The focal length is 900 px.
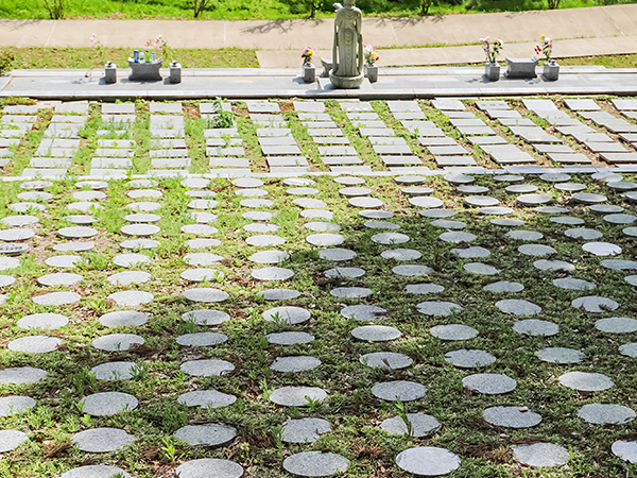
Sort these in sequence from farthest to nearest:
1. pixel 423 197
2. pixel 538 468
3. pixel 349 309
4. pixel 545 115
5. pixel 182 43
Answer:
pixel 182 43 → pixel 545 115 → pixel 423 197 → pixel 349 309 → pixel 538 468

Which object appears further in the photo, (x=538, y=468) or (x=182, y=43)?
(x=182, y=43)

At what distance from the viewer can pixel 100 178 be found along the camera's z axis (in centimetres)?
811

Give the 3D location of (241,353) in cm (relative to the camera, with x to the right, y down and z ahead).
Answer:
(-39, 58, 463)

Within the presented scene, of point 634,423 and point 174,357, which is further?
point 174,357

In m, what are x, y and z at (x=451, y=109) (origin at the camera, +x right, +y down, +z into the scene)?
(1.70, -1.64, 11.42)

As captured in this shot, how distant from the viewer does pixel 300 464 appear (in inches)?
141

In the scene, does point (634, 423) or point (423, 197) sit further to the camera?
point (423, 197)

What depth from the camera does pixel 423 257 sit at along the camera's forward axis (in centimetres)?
608

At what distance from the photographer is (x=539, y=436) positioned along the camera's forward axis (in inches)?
147

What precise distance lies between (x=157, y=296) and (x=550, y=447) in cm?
264

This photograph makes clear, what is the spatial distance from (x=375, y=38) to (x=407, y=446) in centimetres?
1449

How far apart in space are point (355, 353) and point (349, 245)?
1.79 m

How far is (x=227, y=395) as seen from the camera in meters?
4.17

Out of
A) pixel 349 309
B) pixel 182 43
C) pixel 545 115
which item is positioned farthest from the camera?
pixel 182 43

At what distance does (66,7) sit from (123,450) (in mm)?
18805

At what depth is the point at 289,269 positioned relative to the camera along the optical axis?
5881mm

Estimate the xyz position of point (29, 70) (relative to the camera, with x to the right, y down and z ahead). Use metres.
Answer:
(-4.23, -2.47, 13.52)

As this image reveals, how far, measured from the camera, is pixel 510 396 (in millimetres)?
4098

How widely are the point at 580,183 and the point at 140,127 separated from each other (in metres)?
4.98

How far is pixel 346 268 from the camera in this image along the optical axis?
19.3 feet

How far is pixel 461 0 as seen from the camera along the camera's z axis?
75.0ft

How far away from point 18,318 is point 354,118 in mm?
6466
